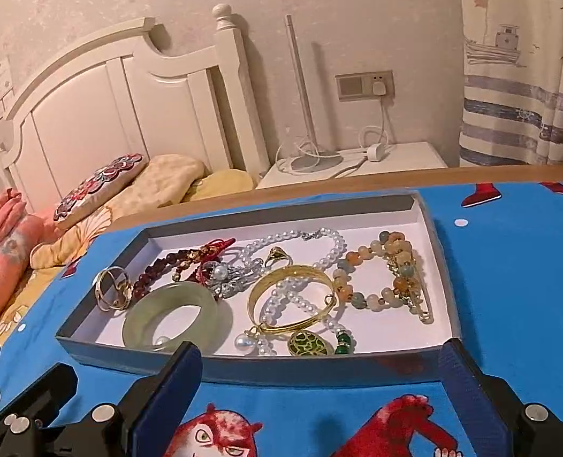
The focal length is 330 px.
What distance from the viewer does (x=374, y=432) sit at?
0.441 ft

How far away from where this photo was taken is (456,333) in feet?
0.448

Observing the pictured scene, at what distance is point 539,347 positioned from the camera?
140mm

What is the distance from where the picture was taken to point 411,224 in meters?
0.278

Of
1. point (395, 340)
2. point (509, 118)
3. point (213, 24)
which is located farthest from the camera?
point (213, 24)

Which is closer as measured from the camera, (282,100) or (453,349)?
(453,349)

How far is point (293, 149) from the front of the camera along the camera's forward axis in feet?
3.582

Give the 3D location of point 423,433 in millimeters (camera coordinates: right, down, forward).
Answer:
(66, 98, 125)

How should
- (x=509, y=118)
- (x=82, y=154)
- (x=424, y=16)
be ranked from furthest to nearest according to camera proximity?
(x=82, y=154), (x=424, y=16), (x=509, y=118)

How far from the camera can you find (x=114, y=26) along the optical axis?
0.900m

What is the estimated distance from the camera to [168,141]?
1.124 meters

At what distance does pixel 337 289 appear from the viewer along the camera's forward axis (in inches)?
8.80

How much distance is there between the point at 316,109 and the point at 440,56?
43.4 centimetres

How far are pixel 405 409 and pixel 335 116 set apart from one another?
3.231ft

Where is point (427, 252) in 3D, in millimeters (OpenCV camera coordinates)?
(108, 16, 227)

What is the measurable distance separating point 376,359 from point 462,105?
1.017m

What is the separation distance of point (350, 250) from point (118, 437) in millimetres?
232

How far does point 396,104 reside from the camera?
94.4cm

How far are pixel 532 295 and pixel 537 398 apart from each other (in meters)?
0.083

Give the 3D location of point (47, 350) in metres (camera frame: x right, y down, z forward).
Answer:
(-0.236, 0.111, 0.250)

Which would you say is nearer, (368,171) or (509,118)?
(509,118)

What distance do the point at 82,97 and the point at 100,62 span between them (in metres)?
0.175
